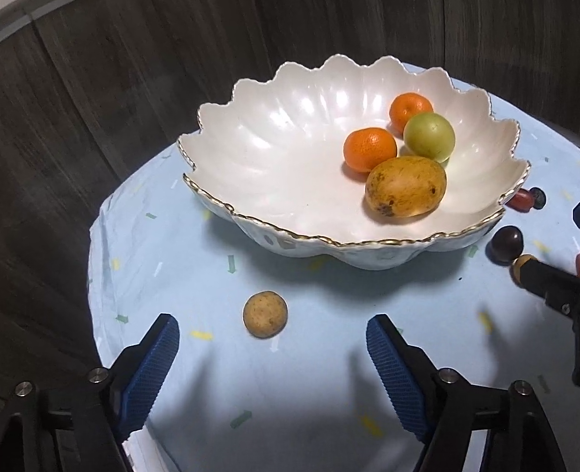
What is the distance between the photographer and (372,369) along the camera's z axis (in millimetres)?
146

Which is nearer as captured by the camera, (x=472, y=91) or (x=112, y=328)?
(x=112, y=328)

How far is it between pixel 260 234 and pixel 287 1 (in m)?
0.562

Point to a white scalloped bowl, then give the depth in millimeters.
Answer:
[275, 147], 284 millimeters

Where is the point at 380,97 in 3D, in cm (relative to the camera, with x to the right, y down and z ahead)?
(10.6, -15.9, 29.4)

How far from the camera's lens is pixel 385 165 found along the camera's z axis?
194 millimetres

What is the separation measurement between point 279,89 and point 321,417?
1.020 feet

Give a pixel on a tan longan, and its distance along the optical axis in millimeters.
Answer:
[265,314], 159 millimeters

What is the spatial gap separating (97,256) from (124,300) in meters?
0.072

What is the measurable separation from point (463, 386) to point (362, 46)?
58.0 centimetres

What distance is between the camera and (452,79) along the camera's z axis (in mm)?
350

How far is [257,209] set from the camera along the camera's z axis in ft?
0.715

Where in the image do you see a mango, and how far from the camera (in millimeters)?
(406, 192), 181 millimeters

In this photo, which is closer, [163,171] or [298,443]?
[298,443]

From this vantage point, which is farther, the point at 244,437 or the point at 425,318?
the point at 425,318

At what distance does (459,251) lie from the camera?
185mm

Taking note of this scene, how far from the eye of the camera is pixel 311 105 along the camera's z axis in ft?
0.997

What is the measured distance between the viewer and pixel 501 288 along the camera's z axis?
15.9 centimetres

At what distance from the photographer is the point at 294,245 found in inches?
5.63

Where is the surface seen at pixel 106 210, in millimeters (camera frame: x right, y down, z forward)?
(-209, -30, 280)
